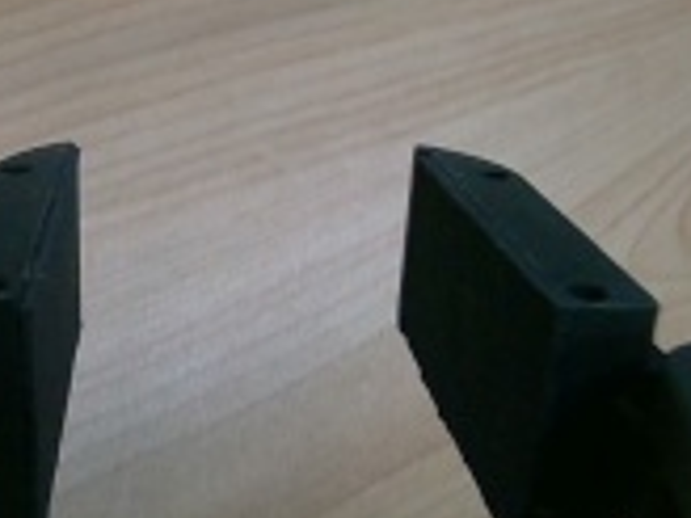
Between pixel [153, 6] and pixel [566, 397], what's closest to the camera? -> Pixel [566, 397], by the look of it.
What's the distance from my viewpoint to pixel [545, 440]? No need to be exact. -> It's about 8cm away.
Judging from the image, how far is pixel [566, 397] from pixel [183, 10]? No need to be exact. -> Around 15cm, point to point.
